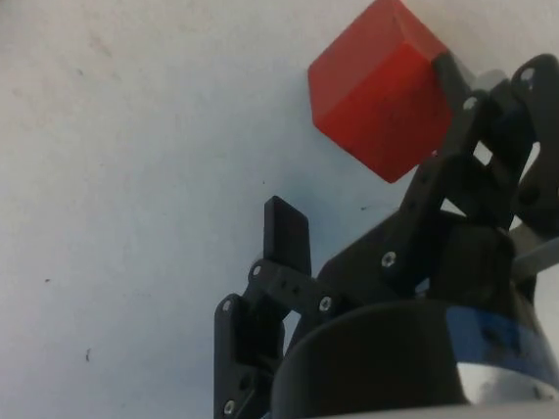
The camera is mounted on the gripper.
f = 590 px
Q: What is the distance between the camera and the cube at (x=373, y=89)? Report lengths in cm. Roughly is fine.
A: 23 centimetres.
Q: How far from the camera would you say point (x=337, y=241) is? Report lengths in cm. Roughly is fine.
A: 35 centimetres.
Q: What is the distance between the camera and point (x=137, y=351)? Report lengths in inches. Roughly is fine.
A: 16 inches.
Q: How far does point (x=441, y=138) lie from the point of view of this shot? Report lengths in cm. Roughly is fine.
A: 24 centimetres.
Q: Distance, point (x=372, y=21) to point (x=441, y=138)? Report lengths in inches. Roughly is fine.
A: 2 inches.
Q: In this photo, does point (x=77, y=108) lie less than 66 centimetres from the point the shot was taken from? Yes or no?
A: Yes.
